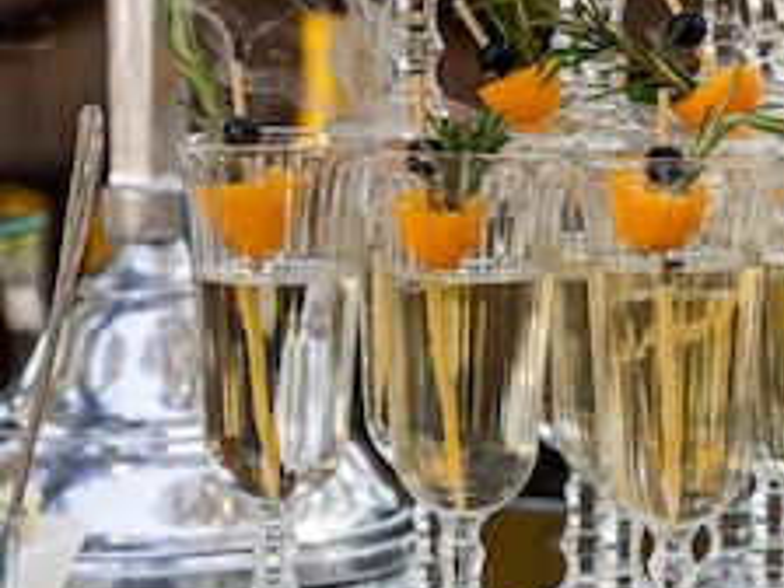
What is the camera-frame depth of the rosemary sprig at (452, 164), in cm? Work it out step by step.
Edge pixels: (486, 109), (430, 199)
Actual span across the view: about 3.4 cm
Span in the image = sqrt((486 - 430)^2 + (199 - 109)^2) = 106 px
Focal length: about 6150 px
Distance from the camera = focal length * actual span / span in the image = 6150 * 3.4 / 106 = 197.3 cm
